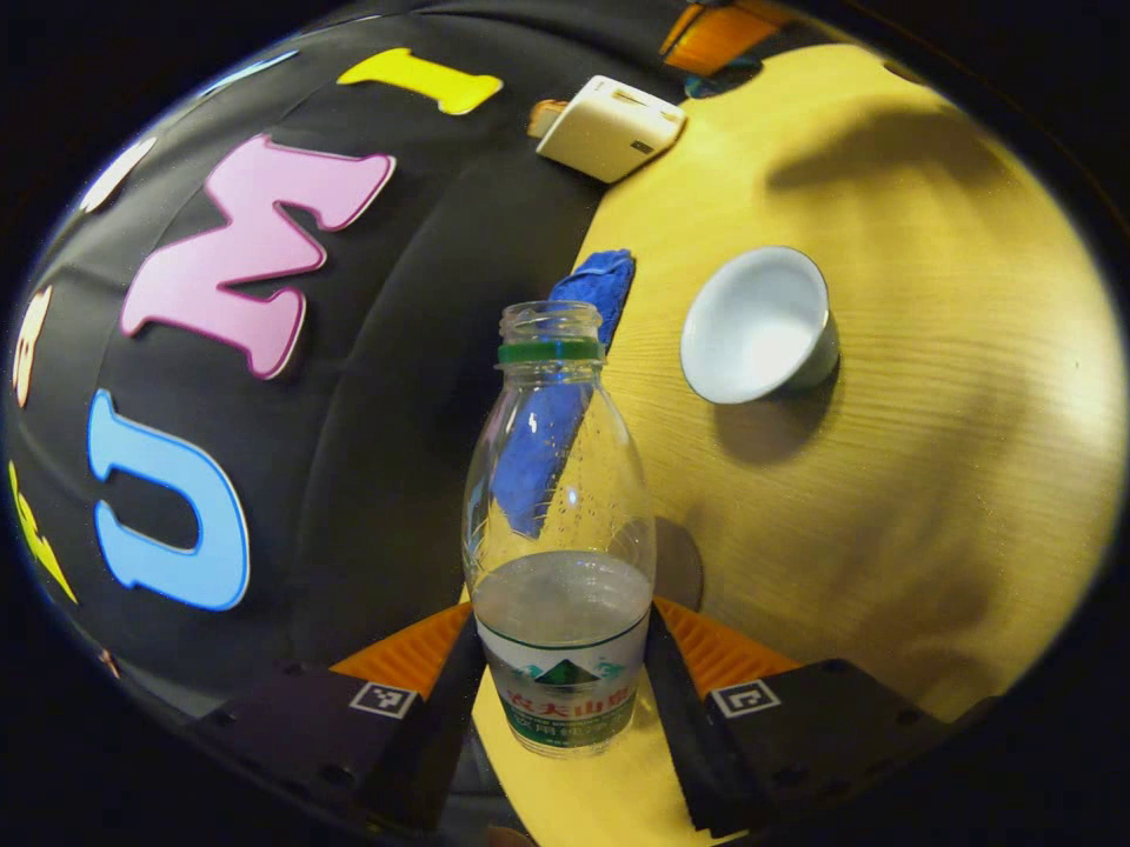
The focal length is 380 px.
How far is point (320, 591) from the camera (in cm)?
38.0
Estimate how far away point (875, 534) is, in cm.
9.8
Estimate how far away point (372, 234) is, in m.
0.34
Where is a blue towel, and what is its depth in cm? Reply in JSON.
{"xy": [525, 474], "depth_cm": 8.7}
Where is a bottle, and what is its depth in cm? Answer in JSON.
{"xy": [557, 542], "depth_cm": 8.7}
